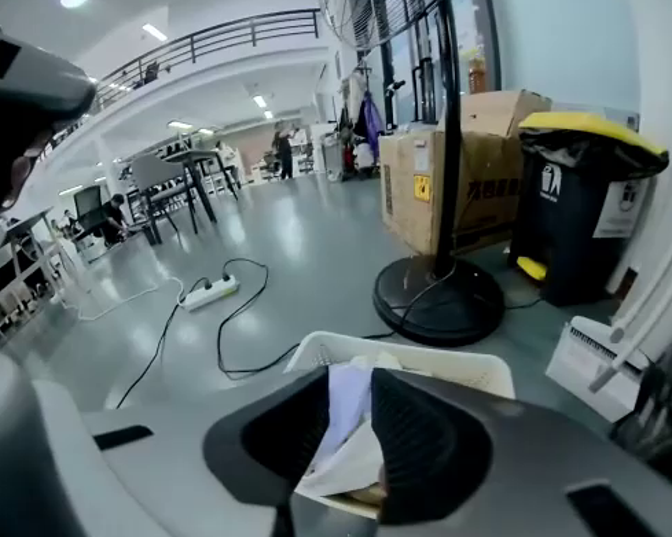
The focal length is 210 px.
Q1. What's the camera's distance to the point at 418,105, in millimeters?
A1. ~1647mm

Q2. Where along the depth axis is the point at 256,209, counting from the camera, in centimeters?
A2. ~211.7cm

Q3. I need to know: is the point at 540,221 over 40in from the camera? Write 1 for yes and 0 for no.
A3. 0

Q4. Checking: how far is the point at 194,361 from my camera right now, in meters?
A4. ~0.539m

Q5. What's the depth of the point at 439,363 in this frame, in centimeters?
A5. ~31.8cm

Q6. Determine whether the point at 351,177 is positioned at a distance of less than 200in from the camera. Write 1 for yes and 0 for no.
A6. 1

